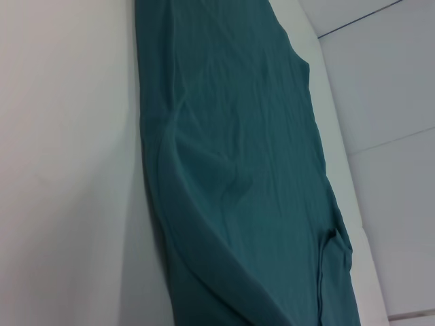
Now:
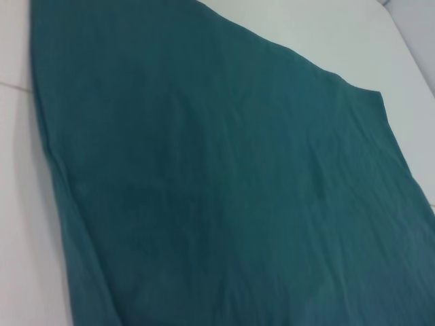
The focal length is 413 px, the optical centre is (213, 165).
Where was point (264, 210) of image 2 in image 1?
[236, 113]
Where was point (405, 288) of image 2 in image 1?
[309, 222]
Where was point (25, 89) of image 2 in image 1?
out of view
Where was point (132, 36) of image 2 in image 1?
out of view
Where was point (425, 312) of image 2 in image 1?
[318, 245]
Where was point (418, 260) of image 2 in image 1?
[318, 211]
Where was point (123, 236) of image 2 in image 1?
[155, 61]
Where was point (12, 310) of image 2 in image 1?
[83, 58]
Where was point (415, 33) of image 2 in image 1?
[336, 68]
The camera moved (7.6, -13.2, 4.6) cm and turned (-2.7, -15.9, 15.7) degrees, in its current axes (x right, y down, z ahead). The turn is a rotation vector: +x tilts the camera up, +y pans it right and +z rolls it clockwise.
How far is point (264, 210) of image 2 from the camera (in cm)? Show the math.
Same point in image 1: (236, 113)
Lens distortion: small
With the camera's turn undone = (236, 113) rotated by (2.7, 15.9, -15.7) degrees = (336, 69)
Disparity in y = 69 - 210 = -141 px
Pixels from centre = 69 - 165 = -96 px
Depth = (focal length * move down - pixels from centre * move ahead) / disparity = (413 * (-13.2) - (-96) * 4.6) / (-141) = (-5451.6 - (-441.6)) / (-141) = -5010 / (-141) = 35.5 cm
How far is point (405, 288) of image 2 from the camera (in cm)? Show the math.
Same point in image 1: (309, 222)
Lens distortion: small
With the camera's turn undone = (309, 222) rotated by (2.7, 15.9, -15.7) degrees = (451, 160)
Disparity in y = 160 - 288 = -128 px
Pixels from centre = 160 - 165 = -5 px
Depth = (focal length * move down - pixels from centre * move ahead) / disparity = (413 * (-13.2) - (-5) * 4.6) / (-128) = (-5451.6 - (-23)) / (-128) = -5428.6 / (-128) = 42.4 cm
